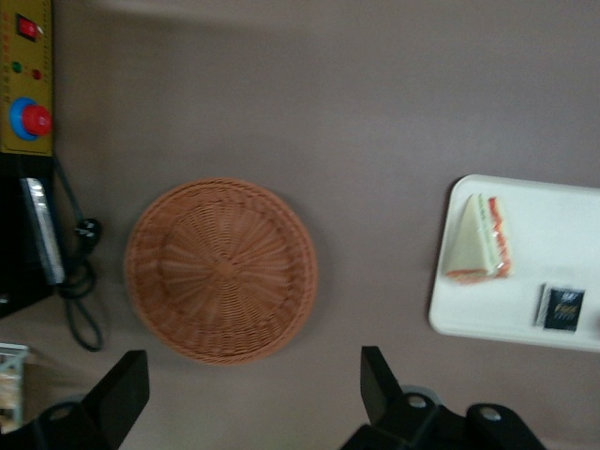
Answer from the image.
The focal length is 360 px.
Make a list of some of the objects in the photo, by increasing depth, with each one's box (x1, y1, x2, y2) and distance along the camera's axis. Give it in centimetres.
sandwich wedge: [444, 194, 513, 283], 54.4 cm
black yellow machine: [0, 0, 102, 351], 55.0 cm
white tray: [429, 175, 600, 352], 58.9 cm
round wicker basket: [126, 178, 317, 365], 59.7 cm
small black packet: [536, 285, 585, 332], 59.7 cm

